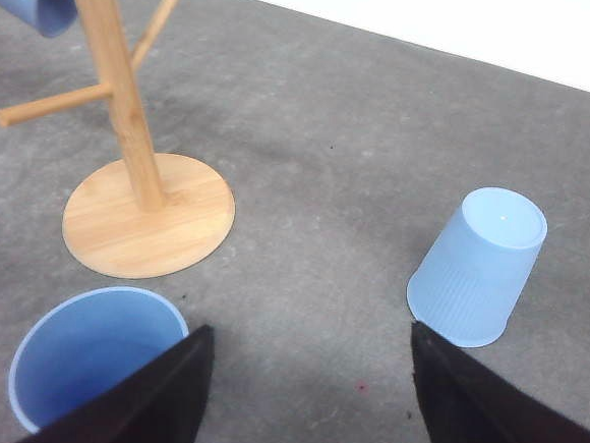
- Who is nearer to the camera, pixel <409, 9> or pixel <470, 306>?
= pixel <470, 306>
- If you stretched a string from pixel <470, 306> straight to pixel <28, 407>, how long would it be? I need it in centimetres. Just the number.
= 27.7
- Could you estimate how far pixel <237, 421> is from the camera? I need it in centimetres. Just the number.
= 31.6
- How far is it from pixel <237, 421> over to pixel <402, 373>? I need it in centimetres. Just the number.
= 12.5
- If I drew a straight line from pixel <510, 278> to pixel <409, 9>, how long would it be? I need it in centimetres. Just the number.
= 50.5
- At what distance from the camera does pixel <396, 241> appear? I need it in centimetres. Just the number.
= 43.0
